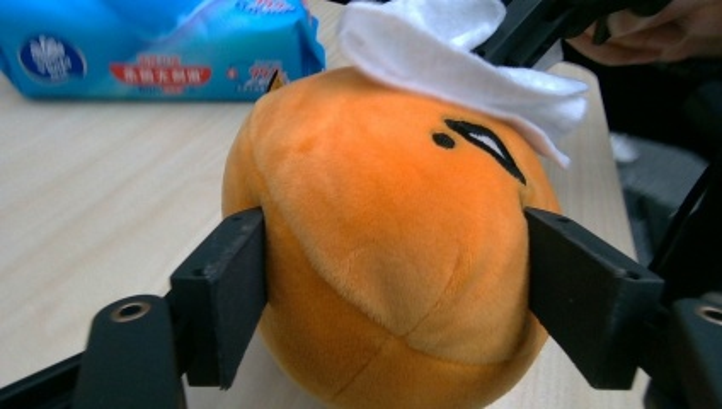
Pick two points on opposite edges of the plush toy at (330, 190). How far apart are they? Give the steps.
Real span ~ 7.5 cm
Edge pixels: (225, 173), (524, 222)
Span in pixels = sqrt((524 - 225)**2 + (222 - 173)**2) = 303 px
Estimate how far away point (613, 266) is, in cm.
6.6
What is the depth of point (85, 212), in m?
0.190
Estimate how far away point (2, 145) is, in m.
0.216
